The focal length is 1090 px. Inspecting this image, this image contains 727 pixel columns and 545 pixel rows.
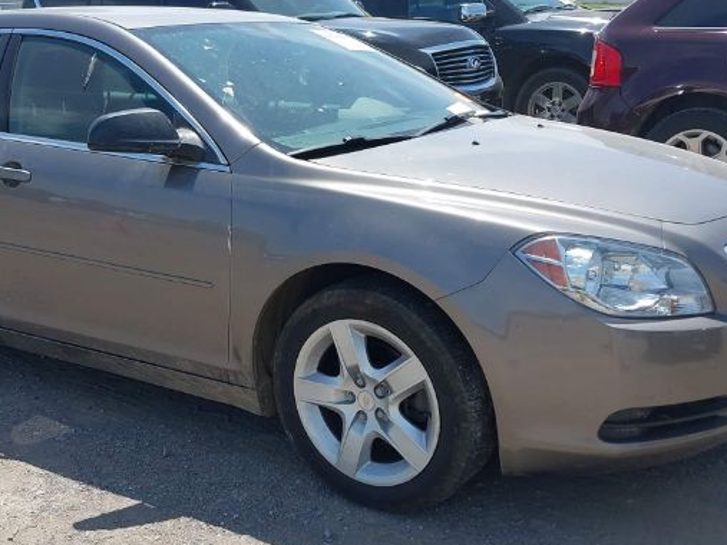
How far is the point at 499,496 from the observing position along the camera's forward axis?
12.1 ft

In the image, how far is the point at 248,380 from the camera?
379 cm

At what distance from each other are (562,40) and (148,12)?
21.7 feet

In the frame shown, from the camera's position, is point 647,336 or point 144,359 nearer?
point 647,336

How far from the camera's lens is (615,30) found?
7458 millimetres

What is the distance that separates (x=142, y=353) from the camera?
4.03m

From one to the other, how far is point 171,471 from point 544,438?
142 cm

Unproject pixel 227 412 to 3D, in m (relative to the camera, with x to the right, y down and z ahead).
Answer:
(-0.56, 0.58, 4.46)

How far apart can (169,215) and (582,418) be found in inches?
62.2

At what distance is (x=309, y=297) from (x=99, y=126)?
94cm

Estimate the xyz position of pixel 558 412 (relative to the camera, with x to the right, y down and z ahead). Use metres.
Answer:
(0.57, 0.41, 3.22)

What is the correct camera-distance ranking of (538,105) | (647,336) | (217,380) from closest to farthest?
(647,336), (217,380), (538,105)

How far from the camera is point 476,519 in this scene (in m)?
3.53

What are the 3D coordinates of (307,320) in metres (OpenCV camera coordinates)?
(-0.18, 0.16, 3.55)

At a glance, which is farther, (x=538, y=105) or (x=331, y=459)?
(x=538, y=105)

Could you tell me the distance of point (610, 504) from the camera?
11.9ft

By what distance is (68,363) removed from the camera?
507 cm

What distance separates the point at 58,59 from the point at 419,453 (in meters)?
2.18

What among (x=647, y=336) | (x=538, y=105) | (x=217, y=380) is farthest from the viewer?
(x=538, y=105)

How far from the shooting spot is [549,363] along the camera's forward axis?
3.18 m

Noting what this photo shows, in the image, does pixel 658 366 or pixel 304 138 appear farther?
pixel 304 138

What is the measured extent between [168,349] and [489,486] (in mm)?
1242

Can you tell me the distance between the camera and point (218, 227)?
370 centimetres
